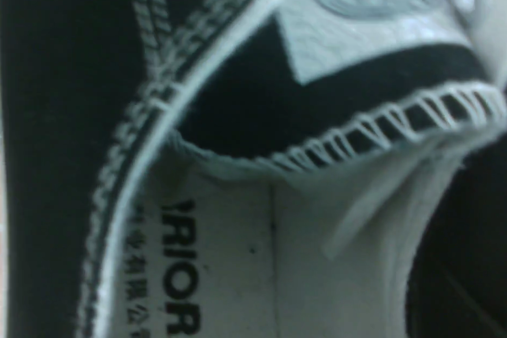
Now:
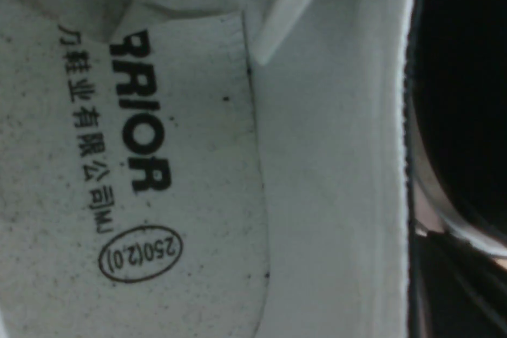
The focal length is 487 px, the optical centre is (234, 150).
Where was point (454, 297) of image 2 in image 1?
on the gripper
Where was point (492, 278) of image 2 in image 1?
on the gripper
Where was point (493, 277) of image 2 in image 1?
on the gripper
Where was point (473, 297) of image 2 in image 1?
on the gripper
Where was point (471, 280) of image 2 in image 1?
on the gripper
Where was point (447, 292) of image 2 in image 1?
on the gripper
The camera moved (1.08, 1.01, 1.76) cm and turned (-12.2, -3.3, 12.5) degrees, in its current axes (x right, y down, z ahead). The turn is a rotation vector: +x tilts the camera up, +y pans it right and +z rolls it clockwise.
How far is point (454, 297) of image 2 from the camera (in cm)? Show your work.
In image 1: it moves with the camera, so can't triangulate
Depth ≈ 9.1 cm
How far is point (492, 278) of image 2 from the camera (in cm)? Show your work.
In image 1: it moves with the camera, so can't triangulate
Depth ≈ 9.6 cm
